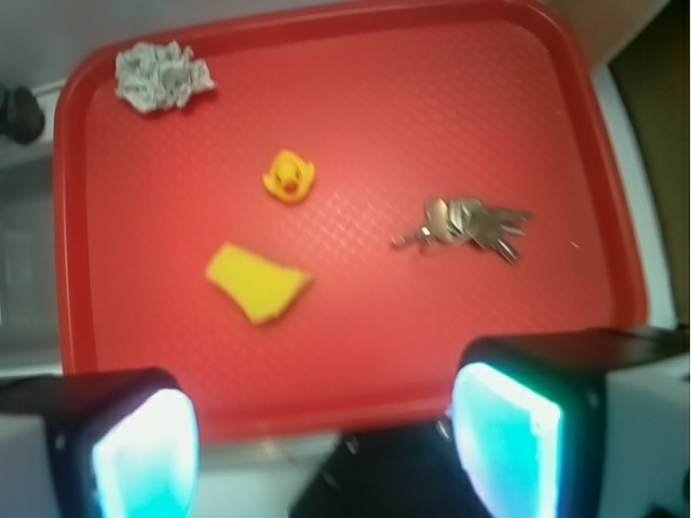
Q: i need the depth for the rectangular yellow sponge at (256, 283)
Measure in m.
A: 0.224m
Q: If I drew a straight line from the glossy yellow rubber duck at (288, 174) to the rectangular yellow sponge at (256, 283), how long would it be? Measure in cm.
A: 7.2cm
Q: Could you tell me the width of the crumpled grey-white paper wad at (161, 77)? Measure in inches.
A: 1.8in
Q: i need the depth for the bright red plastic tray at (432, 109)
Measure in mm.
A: 259mm
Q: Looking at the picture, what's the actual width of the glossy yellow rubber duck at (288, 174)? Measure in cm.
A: 3.1cm
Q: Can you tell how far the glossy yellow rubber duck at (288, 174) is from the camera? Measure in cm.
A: 22.7cm
